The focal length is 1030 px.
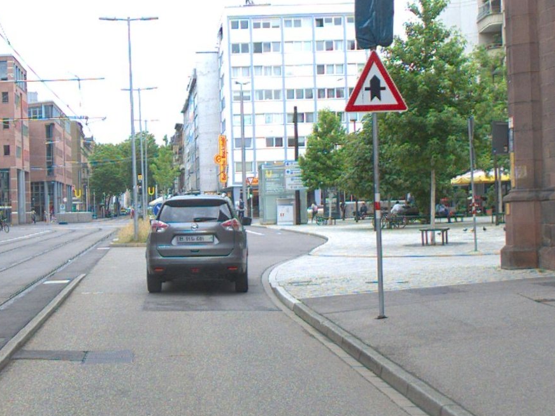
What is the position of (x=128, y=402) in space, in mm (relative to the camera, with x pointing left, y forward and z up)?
(1193, 8174, -1487)

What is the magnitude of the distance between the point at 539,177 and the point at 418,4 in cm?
1535

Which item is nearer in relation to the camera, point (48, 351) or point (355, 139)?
point (48, 351)

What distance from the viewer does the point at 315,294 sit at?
16.6 meters

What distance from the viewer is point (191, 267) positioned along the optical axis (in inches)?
677

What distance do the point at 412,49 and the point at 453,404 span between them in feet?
83.8

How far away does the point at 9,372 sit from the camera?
9.45 m

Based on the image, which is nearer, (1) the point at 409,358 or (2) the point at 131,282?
(1) the point at 409,358

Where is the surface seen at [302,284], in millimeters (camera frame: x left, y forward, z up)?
(-452, 19228, -1349)

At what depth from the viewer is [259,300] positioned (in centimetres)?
1698

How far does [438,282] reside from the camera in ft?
55.8

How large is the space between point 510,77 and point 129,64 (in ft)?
78.7

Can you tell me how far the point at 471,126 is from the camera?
32236 millimetres

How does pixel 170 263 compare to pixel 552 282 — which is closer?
pixel 552 282

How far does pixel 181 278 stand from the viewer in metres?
17.6

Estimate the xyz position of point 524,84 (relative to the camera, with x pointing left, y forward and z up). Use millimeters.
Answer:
(-4389, 18895, 2110)

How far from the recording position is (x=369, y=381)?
30.4 feet

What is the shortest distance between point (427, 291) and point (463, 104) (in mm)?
18149

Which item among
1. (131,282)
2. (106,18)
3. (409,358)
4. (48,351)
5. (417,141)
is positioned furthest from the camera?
(106,18)

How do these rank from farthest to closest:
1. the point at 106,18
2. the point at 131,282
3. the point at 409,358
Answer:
the point at 106,18 > the point at 131,282 > the point at 409,358

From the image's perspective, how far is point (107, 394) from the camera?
8.35 m

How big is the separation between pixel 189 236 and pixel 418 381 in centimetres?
910

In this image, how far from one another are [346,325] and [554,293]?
9.70 ft
